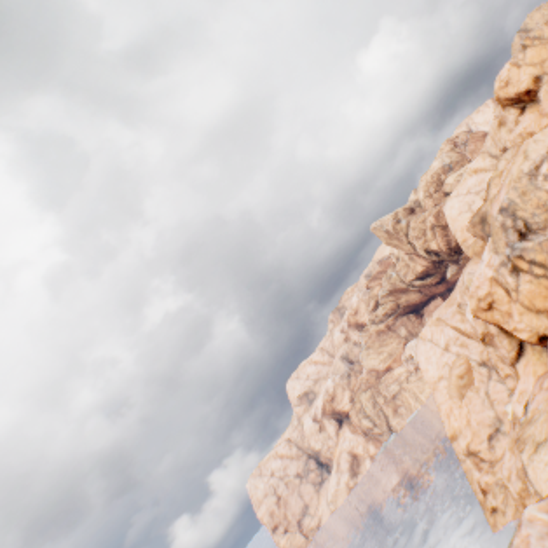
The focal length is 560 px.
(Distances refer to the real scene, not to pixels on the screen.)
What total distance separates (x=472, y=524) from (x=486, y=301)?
3632 centimetres

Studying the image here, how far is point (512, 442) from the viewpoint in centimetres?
6081

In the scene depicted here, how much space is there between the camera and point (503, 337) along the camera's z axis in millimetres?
59321

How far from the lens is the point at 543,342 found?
174 ft

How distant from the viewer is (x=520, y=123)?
6472 centimetres

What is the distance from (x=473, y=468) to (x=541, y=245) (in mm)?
37085

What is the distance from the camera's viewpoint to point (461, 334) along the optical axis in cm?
7444

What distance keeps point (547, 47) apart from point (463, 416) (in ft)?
161

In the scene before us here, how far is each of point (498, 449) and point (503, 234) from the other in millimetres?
34508

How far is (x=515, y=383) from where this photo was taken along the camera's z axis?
2438 inches

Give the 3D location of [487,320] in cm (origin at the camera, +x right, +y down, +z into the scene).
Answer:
(2277, 426, 5846)

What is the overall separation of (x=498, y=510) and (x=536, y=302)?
101 ft

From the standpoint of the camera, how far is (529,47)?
6490 cm

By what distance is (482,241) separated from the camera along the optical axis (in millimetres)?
68919

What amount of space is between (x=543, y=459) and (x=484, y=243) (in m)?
43.6

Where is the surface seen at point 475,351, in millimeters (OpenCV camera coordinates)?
(26876, 9321, 73847)

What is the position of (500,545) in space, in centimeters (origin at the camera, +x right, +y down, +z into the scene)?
(2565, 2894, 6645)

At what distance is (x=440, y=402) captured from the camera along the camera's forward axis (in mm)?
80533
